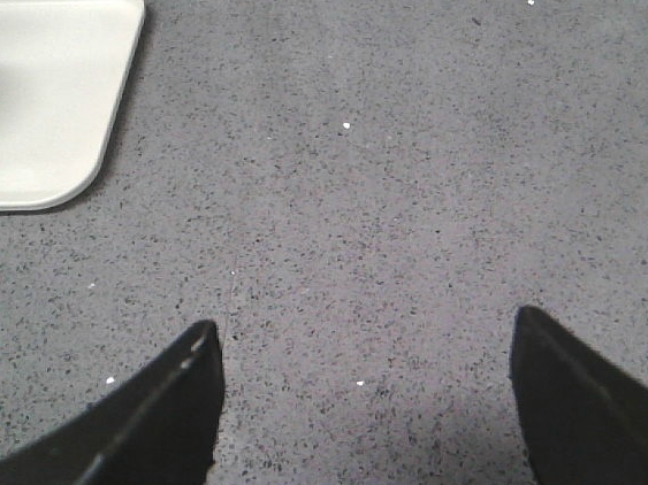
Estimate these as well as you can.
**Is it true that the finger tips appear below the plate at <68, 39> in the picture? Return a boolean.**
True.

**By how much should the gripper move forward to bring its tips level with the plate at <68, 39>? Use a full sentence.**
Projected onto the approach axis, the distance from the fingertips to the plate at <68, 39> comes to 14.1 inches.

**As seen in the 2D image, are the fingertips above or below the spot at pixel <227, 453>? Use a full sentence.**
In the 2D image, the fingertips are above the spot at pixel <227, 453>.

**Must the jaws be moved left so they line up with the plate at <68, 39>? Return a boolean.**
true

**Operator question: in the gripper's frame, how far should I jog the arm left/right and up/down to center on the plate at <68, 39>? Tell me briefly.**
Go 9.2 inches to the left and 1.3 inches up.

